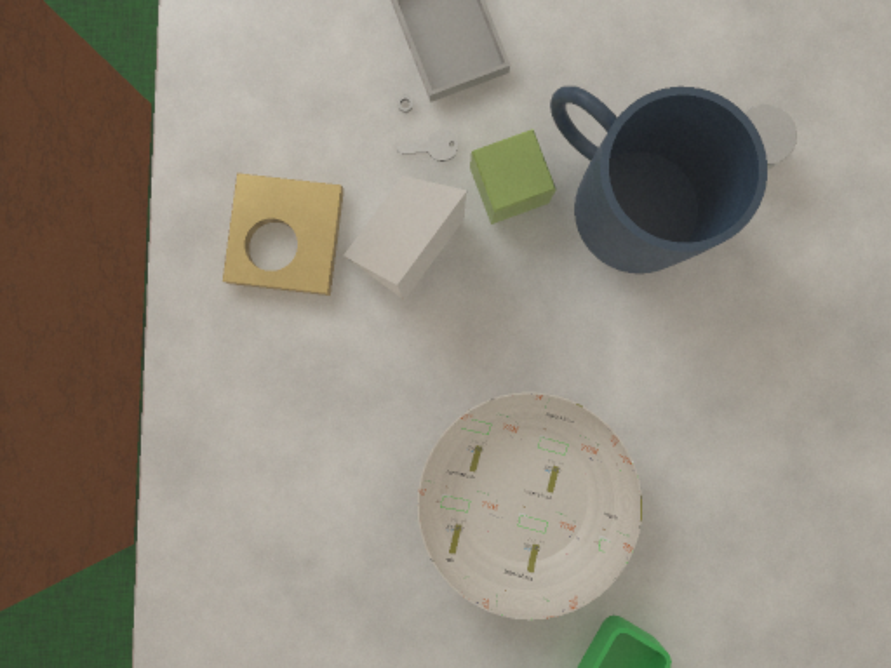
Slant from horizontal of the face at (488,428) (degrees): 37
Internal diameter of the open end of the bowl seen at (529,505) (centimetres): 13.8
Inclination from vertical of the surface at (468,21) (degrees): 90
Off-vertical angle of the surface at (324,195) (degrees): 90
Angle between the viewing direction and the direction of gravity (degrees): 4
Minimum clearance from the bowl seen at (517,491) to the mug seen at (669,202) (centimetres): 9.4
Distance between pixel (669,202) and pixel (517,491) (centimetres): 21.9
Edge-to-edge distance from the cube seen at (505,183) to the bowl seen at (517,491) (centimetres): 11.4
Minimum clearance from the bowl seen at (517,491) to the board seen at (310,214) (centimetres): 12.0
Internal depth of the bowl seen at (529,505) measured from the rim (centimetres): 3.1
